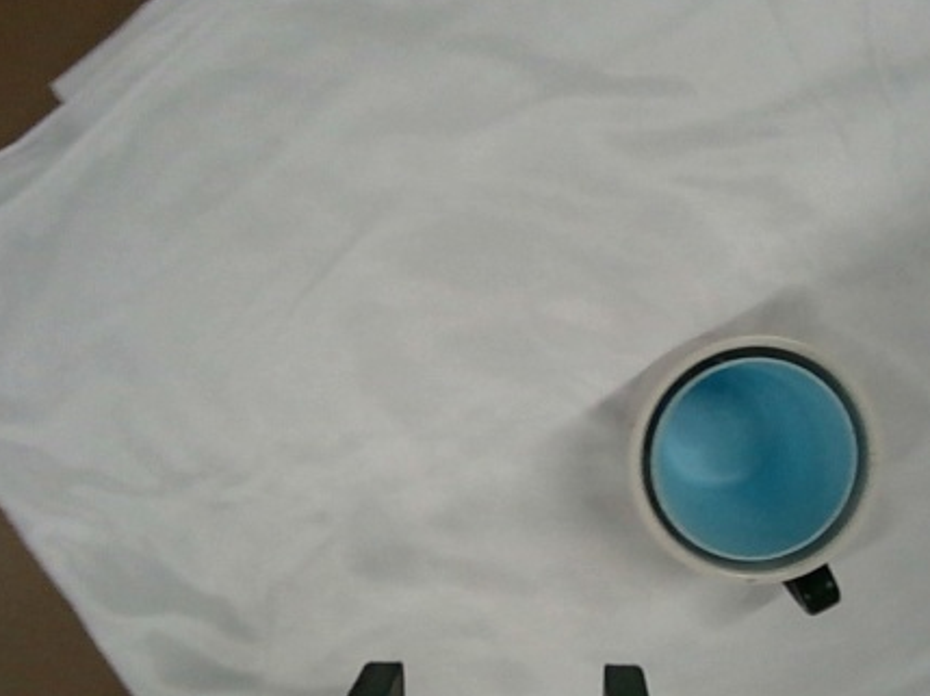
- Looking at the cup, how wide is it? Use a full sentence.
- To grasp the cup, the gripper must open about 3.8 inches.
